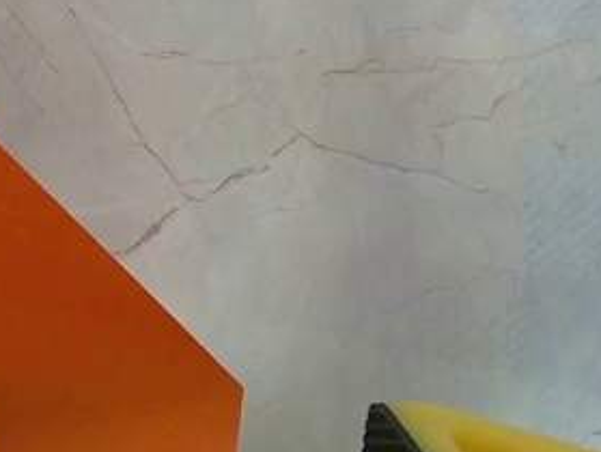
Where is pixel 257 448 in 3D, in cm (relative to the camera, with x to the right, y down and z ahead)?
(-0.9, 4.5, 17.7)

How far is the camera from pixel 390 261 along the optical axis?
21.4 centimetres

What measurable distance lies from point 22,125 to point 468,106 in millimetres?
147

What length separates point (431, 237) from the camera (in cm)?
22.9

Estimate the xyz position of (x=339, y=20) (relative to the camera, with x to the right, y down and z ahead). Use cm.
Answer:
(0.9, -4.6, 18.9)

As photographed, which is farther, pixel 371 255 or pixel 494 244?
pixel 494 244

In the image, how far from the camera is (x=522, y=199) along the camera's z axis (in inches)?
10.77

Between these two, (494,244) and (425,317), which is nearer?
(425,317)

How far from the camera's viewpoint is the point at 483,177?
0.251 meters

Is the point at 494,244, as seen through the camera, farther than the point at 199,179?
Yes

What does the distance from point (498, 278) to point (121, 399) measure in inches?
6.72

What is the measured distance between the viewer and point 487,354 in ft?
0.854

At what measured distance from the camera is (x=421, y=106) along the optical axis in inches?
8.67

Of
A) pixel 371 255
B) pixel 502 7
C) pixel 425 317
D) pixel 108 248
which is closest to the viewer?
pixel 108 248

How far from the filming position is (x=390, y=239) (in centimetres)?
21.3

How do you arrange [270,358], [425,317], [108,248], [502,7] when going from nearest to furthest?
[108,248] → [270,358] → [425,317] → [502,7]

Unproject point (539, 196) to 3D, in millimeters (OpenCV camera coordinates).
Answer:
(75, -10, 283)

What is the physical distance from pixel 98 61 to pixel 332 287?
8.2cm

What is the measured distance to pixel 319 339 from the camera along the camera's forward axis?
0.631ft

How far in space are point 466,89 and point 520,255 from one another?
2.43 inches

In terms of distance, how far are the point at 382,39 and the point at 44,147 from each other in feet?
0.333

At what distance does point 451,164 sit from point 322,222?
0.060 metres

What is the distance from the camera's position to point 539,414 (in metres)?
0.294
